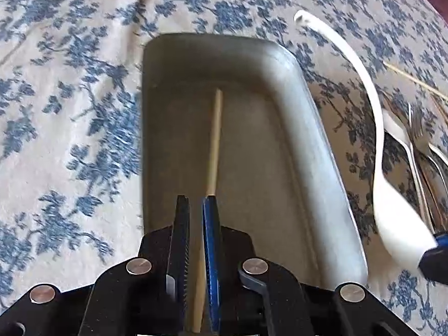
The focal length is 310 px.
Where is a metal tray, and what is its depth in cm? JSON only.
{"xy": [280, 189], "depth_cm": 22.7}
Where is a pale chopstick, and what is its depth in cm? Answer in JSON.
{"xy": [387, 65], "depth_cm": 35.4}
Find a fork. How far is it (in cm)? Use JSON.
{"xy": [415, 115], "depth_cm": 30.7}
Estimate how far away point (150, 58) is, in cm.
22.6
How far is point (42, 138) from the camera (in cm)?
22.2
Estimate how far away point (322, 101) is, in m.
0.29
